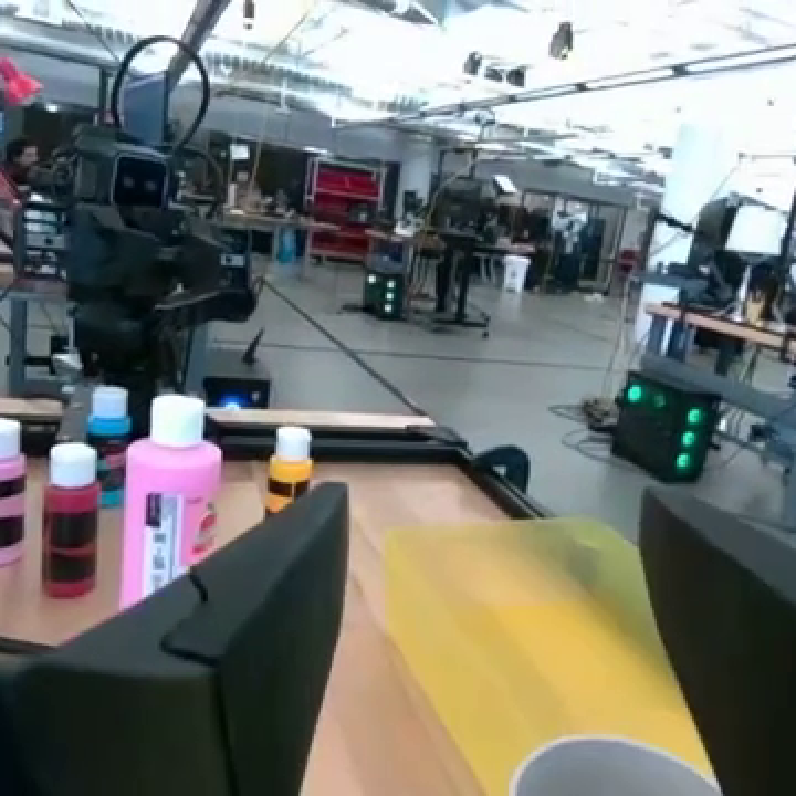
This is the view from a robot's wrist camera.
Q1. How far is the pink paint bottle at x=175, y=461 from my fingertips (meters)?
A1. 0.307 m.

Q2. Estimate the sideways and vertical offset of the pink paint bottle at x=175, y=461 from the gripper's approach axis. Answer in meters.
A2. 0.148 m to the left, then 0.111 m down.

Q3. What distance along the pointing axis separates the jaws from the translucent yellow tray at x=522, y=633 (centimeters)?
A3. 32.5 cm.

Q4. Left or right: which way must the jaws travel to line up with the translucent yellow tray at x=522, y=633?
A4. Right.

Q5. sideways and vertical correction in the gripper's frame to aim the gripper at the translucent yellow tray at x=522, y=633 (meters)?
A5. 0.052 m to the right, then 0.287 m down.

